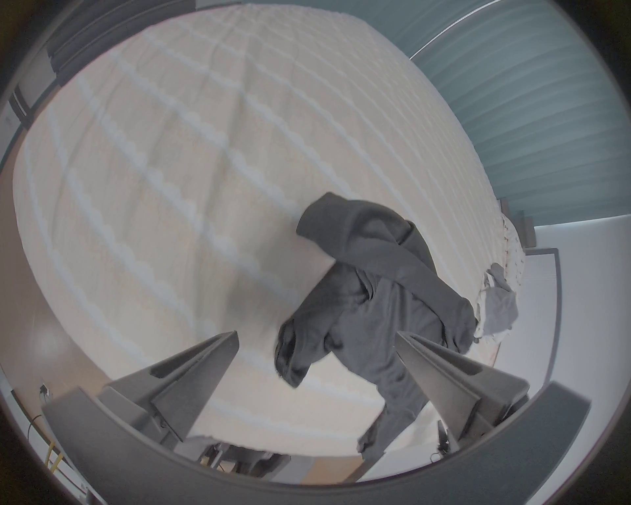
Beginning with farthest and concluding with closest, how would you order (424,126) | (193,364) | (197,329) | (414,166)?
(424,126)
(414,166)
(197,329)
(193,364)

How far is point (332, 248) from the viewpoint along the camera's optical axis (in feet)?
0.567

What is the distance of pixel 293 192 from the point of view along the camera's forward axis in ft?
0.603

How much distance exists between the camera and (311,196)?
19.3 centimetres

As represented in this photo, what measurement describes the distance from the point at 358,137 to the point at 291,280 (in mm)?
237

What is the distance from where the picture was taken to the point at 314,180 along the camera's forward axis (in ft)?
0.642

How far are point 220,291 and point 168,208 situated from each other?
95mm

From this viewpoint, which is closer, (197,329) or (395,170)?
(197,329)

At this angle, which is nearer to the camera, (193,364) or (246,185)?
(193,364)

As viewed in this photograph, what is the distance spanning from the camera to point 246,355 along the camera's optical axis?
0.497 ft

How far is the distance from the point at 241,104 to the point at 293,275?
0.722 feet

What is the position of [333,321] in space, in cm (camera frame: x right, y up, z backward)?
(2.1, -7.6, -17.9)

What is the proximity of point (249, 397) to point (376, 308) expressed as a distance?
187 mm

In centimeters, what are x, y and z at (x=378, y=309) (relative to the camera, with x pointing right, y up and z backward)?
(8.2, -7.4, -20.7)

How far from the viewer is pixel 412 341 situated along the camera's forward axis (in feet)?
0.250

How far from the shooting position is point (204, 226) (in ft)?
0.472

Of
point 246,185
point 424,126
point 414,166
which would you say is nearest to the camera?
point 246,185

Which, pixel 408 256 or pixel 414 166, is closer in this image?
pixel 408 256

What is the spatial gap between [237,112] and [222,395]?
322mm

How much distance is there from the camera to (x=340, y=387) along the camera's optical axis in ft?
0.644

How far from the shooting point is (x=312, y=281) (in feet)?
0.614

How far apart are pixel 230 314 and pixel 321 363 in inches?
4.84

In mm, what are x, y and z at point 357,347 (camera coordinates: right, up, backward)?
(54, -119, -195)
